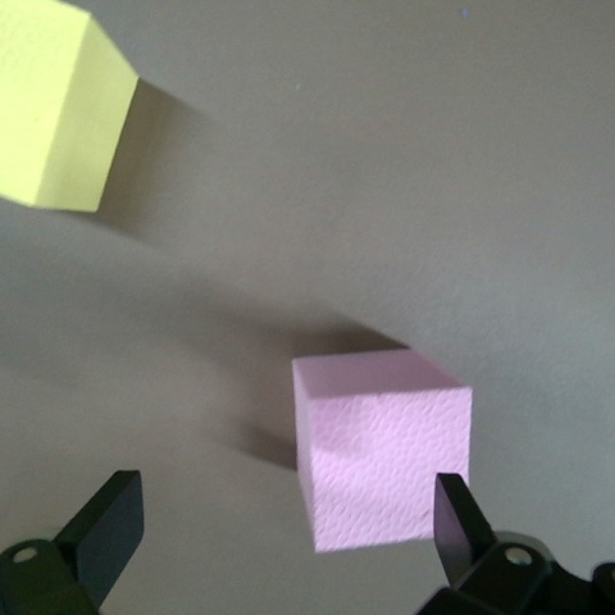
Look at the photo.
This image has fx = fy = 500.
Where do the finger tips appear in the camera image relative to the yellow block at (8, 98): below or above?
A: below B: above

A

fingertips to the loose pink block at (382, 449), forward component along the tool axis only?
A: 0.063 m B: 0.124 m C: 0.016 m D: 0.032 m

C

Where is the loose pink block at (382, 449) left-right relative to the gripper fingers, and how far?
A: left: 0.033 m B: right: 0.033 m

B

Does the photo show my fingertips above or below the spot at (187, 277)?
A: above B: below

B

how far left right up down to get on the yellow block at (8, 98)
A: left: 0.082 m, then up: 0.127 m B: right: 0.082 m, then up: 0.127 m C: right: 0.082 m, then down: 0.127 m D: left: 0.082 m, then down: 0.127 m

A

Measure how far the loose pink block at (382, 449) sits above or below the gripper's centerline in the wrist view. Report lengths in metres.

up: 0.012 m

